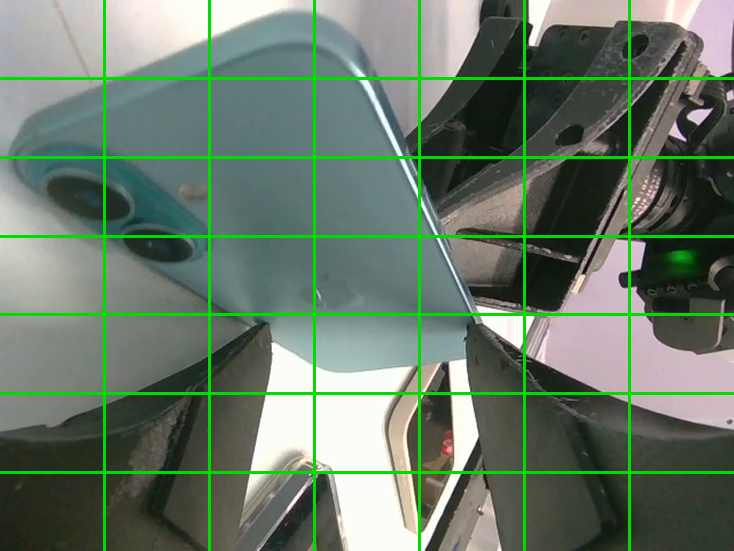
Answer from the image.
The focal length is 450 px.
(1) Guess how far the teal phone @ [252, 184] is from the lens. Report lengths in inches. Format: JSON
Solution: {"answer_in": 3.3}
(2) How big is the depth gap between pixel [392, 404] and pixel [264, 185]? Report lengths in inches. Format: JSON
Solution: {"answer_in": 7.6}
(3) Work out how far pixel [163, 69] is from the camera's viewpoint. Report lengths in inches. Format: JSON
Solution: {"answer_in": 2.5}
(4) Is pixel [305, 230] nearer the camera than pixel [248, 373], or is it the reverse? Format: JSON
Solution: {"answer": "pixel [305, 230]"}
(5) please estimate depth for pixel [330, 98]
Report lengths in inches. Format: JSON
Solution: {"answer_in": 2.6}
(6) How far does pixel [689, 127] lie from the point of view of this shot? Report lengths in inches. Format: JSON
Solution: {"answer_in": 8.1}
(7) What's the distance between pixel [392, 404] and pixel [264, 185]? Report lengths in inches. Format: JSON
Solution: {"answer_in": 8.5}
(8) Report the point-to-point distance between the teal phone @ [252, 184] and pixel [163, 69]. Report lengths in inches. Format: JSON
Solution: {"answer_in": 1.0}
